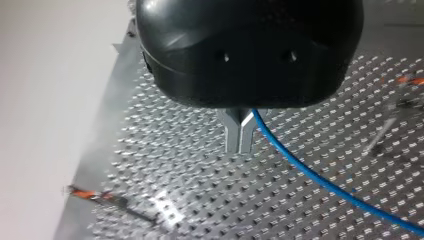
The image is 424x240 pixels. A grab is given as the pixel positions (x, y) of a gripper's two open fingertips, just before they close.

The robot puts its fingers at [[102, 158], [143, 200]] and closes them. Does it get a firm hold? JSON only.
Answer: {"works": false, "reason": "misses"}

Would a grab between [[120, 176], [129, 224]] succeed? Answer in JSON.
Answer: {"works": false, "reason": "misses"}

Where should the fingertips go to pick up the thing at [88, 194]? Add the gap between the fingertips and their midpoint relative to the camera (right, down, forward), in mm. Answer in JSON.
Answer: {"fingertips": [[97, 219], [99, 180]], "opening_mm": 38, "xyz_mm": [-109, 68, 288]}

